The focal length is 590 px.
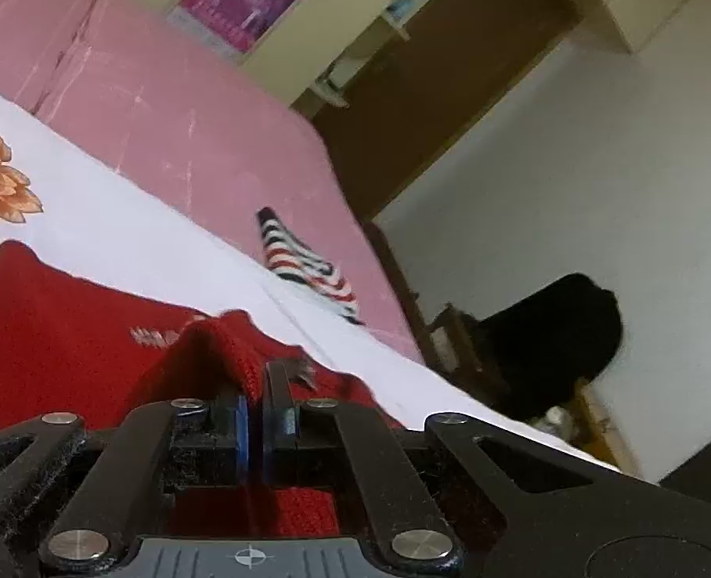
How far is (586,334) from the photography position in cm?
250.4

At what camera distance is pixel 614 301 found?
8.400 feet

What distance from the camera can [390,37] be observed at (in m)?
2.956

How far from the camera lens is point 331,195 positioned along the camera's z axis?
1.699 meters

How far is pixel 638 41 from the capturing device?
294.0cm

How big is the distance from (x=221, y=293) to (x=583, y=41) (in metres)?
3.623

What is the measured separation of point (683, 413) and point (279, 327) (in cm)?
229.5

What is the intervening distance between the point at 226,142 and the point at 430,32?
214.5 cm

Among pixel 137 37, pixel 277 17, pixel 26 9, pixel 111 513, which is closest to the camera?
pixel 111 513

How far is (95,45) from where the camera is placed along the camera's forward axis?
1.130 metres

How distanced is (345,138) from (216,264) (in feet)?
9.897

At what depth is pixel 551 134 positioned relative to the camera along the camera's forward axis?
3225mm

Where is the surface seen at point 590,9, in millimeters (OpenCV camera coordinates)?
(1452, -1566, 2960)

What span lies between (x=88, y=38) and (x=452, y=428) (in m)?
1.371

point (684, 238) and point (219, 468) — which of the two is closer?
point (219, 468)

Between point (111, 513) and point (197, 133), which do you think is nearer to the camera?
point (111, 513)

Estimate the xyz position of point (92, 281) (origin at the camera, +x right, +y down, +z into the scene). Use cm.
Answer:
(-14.6, -0.3, 30.4)

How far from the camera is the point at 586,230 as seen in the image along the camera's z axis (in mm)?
2847

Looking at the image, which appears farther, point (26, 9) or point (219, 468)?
point (26, 9)

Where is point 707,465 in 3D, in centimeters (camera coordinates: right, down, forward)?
(132.3, 66.2, 180.5)

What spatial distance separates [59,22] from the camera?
1.179 metres

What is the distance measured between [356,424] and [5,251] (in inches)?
9.49

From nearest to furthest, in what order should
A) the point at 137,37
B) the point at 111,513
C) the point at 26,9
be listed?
the point at 111,513, the point at 26,9, the point at 137,37
